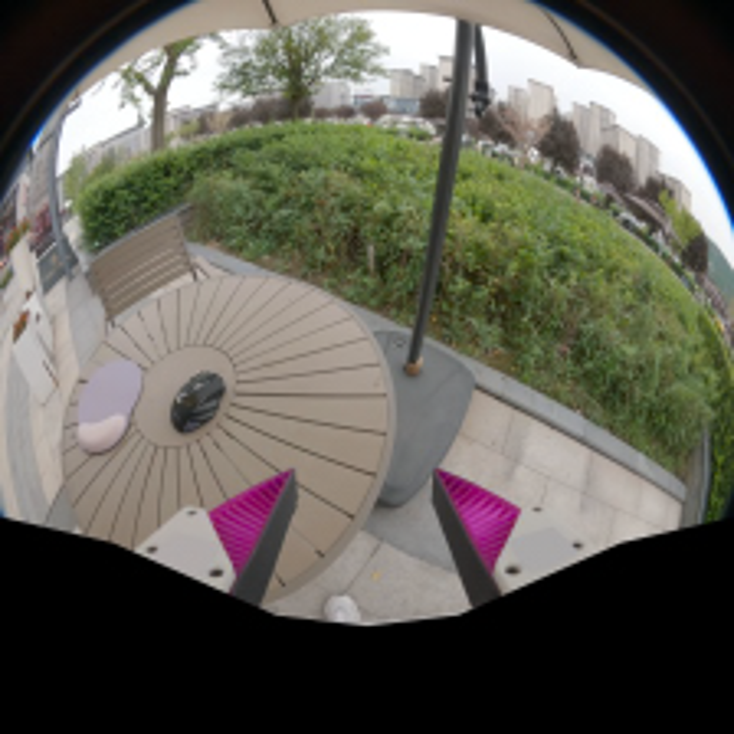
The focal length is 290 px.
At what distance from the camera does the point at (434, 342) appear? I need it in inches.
Roughly 66.7in from the viewpoint.

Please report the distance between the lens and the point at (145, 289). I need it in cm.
Roughly 94.2cm from the viewpoint.

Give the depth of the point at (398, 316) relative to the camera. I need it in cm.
Roughly 180.6cm from the viewpoint.

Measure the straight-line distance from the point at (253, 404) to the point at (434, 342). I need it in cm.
137.7cm

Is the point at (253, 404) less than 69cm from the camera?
Yes

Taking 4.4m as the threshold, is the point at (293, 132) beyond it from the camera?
No

